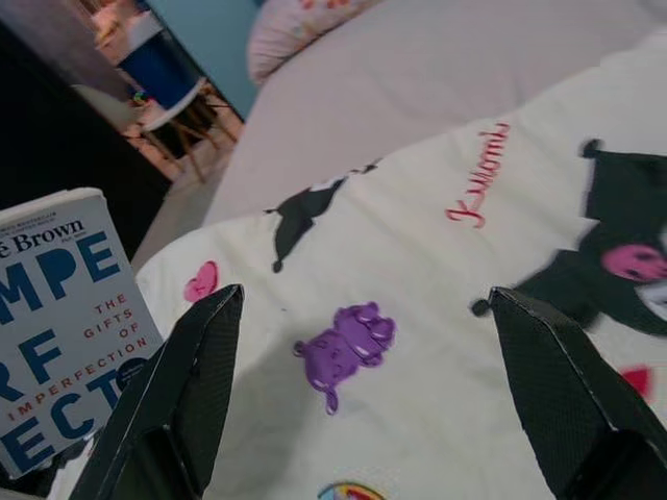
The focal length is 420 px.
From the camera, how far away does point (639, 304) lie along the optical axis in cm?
30.0

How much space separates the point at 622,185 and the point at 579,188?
33mm

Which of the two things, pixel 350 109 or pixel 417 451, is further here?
pixel 350 109

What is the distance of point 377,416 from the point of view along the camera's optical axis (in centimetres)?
34.8

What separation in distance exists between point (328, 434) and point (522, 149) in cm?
34.3

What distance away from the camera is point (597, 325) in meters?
0.31

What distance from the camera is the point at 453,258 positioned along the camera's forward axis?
1.329 ft

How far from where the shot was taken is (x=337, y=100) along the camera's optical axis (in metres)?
0.92

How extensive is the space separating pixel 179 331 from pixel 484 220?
0.38 meters

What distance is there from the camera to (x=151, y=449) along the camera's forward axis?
0.07 meters

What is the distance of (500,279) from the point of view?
368mm

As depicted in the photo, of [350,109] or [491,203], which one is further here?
[350,109]

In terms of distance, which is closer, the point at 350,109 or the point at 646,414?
the point at 646,414

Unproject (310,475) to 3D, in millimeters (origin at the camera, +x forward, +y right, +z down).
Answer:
(346, -19, 191)

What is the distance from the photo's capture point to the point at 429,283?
40.2cm

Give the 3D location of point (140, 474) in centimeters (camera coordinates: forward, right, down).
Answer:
(6.4, -2.9, 3.5)

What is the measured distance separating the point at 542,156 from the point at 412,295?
0.635 feet
